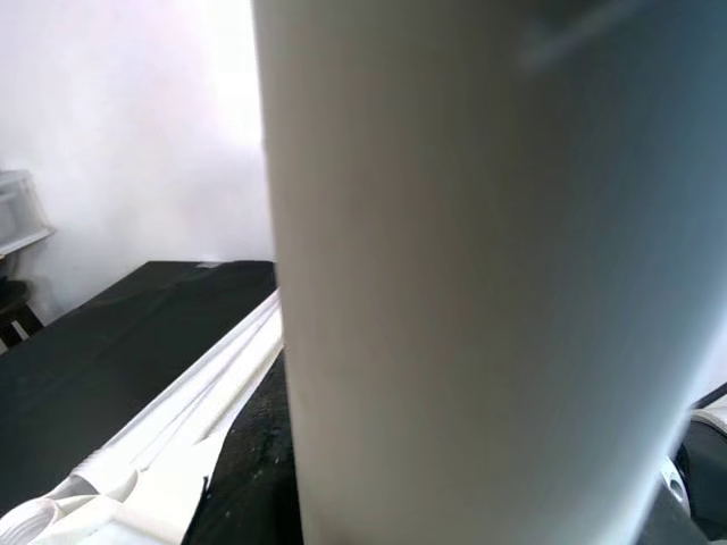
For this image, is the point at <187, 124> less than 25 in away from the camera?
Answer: Nope
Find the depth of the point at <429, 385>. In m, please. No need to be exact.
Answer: 0.05
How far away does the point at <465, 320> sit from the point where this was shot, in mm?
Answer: 47
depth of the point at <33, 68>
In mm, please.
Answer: 819
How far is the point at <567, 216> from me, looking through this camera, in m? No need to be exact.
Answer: 0.04
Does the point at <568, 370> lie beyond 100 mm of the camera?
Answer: Nope
